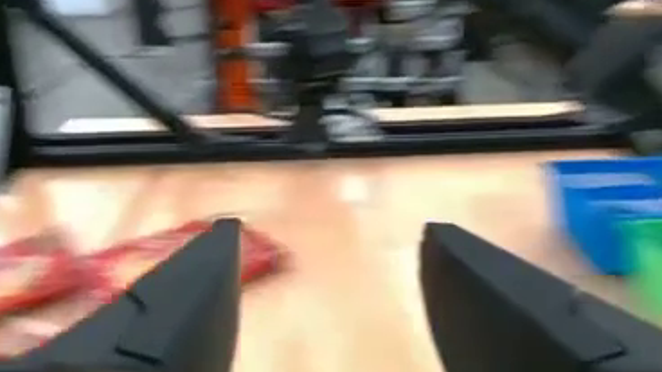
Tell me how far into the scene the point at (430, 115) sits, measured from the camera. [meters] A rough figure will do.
0.82 meters
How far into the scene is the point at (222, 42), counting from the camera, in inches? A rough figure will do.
105 inches
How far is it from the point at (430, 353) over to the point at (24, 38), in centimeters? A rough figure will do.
57 centimeters
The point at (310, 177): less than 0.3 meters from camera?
no
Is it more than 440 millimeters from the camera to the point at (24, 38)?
yes
